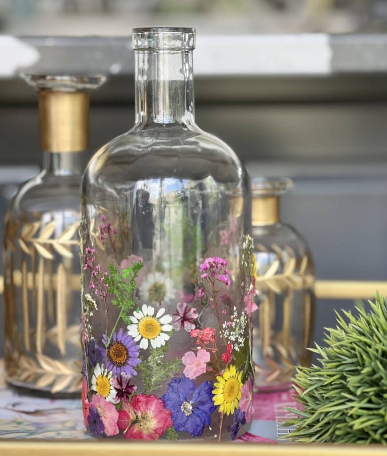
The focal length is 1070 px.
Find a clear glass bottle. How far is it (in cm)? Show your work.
Position in the image: (167, 264)
Edge pixels: (163, 28), (167, 437)
Span in pixels = √((167 - 163)² + (437 - 28)²) = 409 px
Actual span ≈ 24.5 cm
Distance = focal length × actual span / span in pixels = 1070 × 24.5 / 409 = 64.1 cm
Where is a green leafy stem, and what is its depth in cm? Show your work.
Position in the image: (122, 291)
Edge pixels: (107, 347), (126, 268)
Span in pixels = √((126 - 107)² + (347 - 268)²) = 81 px
Actual span ≈ 4.8 cm
Distance = focal length × actual span / span in pixels = 1070 × 4.8 / 81 = 63.4 cm
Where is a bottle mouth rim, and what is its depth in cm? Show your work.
Position in the image: (64, 82)
Edge pixels: (21, 77), (104, 82)
Span in pixels = √((104 - 21)² + (82 - 77)²) = 83 px
Actual span ≈ 5.6 cm
Distance = focal length × actual span / span in pixels = 1070 × 5.6 / 83 = 72.2 cm
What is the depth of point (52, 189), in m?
0.749
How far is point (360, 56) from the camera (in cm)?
79.2
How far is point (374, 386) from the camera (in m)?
0.570
